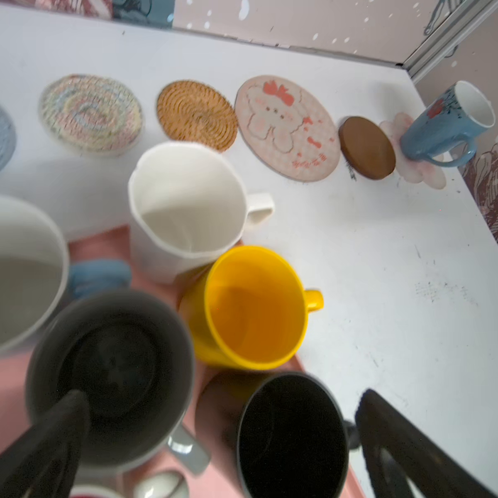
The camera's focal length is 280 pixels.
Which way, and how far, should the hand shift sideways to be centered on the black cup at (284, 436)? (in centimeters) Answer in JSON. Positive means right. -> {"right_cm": 5.7}
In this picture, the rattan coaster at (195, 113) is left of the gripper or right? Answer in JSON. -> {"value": "left"}
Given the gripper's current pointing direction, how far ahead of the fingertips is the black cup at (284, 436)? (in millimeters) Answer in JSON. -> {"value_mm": 83}
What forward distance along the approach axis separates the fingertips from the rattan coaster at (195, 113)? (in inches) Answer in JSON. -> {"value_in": 13.1}
